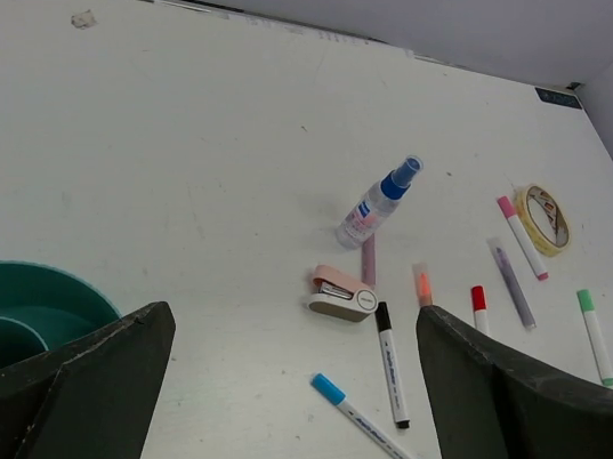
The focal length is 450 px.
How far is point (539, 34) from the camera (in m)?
0.740
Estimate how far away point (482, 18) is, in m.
0.692
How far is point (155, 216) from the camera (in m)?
0.415
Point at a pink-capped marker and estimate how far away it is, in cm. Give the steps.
Location: (508, 210)
Opposite edges: (501, 196), (544, 278)
Span in the image = sqrt((544 - 501)^2 + (278 - 196)^2) = 93 px
Physical span: about 12.2 cm
Depth = focal length * physical span / span in the image = 450 * 12.2 / 93 = 59.0 cm
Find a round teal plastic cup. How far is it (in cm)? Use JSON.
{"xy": [41, 298], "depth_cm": 30.7}
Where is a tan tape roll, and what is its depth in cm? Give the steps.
Location: (549, 247)
Opposite edges: (526, 187), (559, 252)
Span in the image = sqrt((559 - 526)^2 + (252 - 187)^2) = 73 px
Physical span: about 10.1 cm
Depth = focal length * physical span / span in the image = 450 * 10.1 / 73 = 62.3 cm
